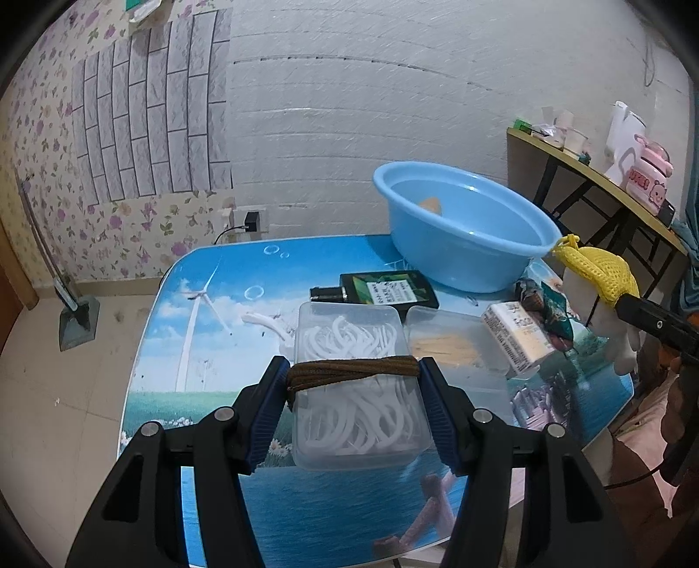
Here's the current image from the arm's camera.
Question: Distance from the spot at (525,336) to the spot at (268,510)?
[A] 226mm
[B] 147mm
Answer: [A]

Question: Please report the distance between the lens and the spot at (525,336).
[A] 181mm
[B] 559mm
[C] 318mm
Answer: [A]

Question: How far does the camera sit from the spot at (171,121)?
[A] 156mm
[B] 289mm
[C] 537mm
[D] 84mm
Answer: [C]

